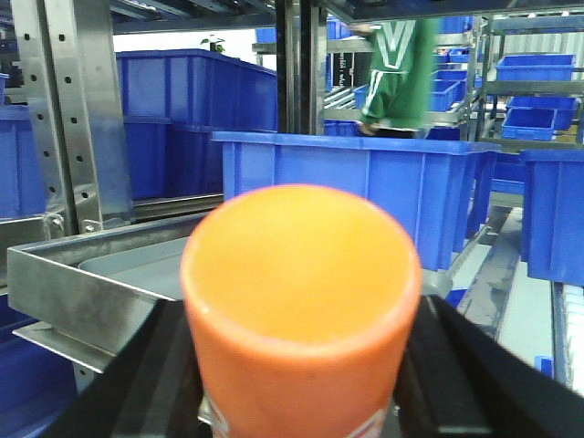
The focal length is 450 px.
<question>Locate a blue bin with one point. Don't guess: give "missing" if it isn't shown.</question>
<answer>(356, 182)</answer>
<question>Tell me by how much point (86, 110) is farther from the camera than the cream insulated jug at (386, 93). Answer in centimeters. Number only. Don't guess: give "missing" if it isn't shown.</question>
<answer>missing</answer>
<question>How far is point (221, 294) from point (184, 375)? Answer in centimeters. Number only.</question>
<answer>2</answer>
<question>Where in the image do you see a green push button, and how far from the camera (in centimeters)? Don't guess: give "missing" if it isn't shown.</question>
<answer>missing</answer>
